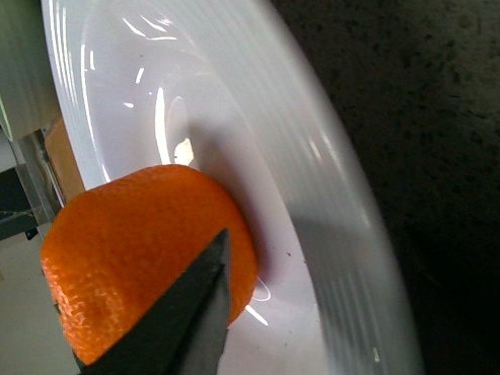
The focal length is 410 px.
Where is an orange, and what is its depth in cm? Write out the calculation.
Pixel: (125, 238)
Edges: (49, 286), (246, 227)
Size in pixels = sqrt((246 - 49)**2 + (286 - 227)**2) = 206 px
Actual size ~ 6.6 cm
Depth = focal length * actual size / size in pixels = 410 * 6.6 / 206 = 13.1 cm
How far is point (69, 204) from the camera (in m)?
0.137
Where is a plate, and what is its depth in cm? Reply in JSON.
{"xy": [179, 67], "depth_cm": 14.4}
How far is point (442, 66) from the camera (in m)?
0.076
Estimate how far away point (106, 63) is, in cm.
16.7
